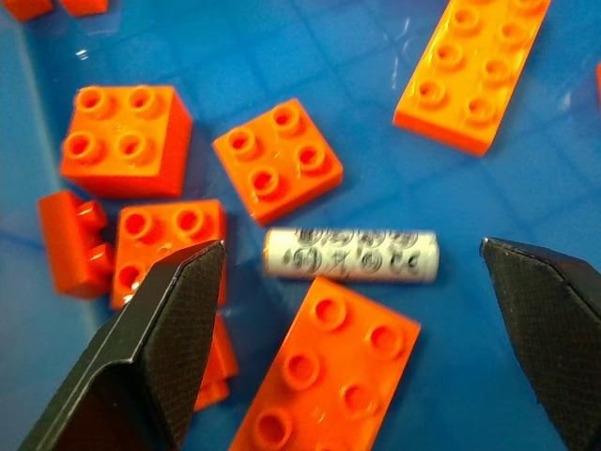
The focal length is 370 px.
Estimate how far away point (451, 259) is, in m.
0.115
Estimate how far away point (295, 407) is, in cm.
9.2
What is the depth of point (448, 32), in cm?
13.2
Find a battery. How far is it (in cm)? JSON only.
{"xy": [378, 256], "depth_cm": 10.6}
